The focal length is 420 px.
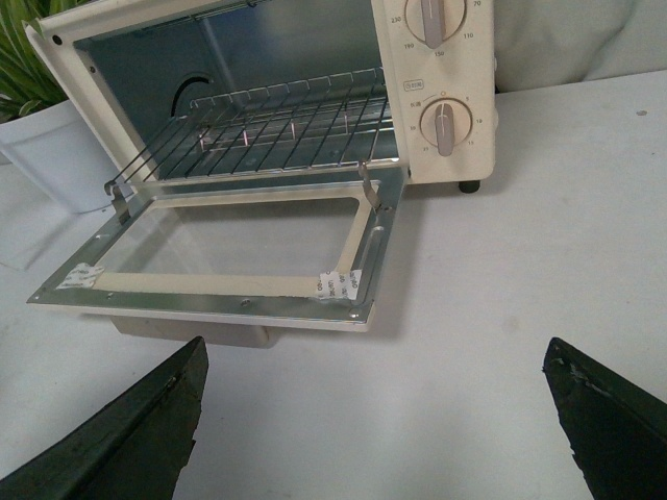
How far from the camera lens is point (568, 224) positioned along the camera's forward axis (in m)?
0.30

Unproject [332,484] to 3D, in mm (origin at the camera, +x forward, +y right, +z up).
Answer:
(210, -1, -117)

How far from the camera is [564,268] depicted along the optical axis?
0.904 feet

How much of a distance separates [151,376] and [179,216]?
399 mm

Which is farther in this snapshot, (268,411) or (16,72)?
(16,72)

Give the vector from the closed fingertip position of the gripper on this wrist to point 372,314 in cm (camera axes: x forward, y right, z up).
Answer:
(13.5, 1.4, -1.1)

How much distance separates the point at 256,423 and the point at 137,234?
23.7 cm

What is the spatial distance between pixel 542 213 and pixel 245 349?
0.25 meters

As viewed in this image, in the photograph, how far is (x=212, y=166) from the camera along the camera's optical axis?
45.1cm

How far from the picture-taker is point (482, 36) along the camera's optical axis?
0.25 m

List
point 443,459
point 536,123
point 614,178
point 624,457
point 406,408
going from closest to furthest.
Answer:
point 624,457 < point 443,459 < point 406,408 < point 614,178 < point 536,123

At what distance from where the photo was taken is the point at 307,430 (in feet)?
0.77

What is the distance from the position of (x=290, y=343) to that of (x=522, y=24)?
15.45 inches

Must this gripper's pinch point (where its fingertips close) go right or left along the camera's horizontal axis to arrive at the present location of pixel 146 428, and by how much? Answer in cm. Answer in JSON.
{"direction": "left", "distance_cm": 4.1}

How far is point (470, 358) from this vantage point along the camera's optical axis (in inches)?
9.59

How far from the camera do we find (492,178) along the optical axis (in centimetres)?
36.7

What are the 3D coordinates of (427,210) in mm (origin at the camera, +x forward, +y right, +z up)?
(355, 80, 38)

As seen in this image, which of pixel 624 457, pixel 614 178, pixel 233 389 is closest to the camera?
pixel 624 457

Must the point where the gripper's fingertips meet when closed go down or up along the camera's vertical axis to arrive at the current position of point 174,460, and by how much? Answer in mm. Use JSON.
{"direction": "down", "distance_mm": 19}

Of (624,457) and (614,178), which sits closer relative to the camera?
(624,457)

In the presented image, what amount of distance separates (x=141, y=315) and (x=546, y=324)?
26.4 cm

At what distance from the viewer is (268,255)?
362 mm

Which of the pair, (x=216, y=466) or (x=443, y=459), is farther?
(x=216, y=466)

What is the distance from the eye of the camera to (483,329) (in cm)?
25.6

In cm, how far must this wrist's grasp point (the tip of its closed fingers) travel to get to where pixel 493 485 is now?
14.1

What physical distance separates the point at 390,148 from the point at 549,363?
28.1cm

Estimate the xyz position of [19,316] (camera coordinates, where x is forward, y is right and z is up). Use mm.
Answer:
(389, -299, -58)
